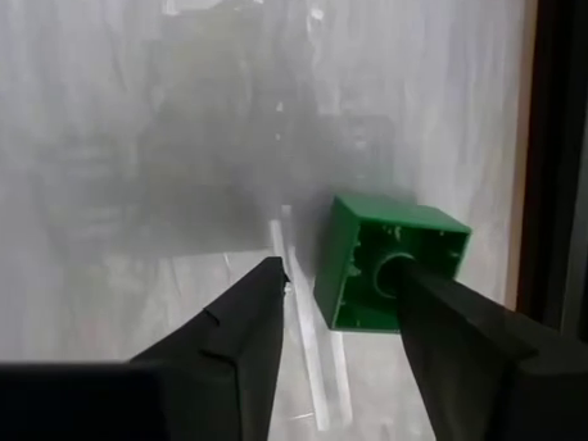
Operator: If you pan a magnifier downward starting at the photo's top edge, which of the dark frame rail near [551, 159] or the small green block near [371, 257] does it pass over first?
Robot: The dark frame rail.
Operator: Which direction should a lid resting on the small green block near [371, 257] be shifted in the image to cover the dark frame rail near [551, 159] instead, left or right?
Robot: Right.
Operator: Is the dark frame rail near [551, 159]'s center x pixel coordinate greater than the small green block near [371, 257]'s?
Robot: Yes.
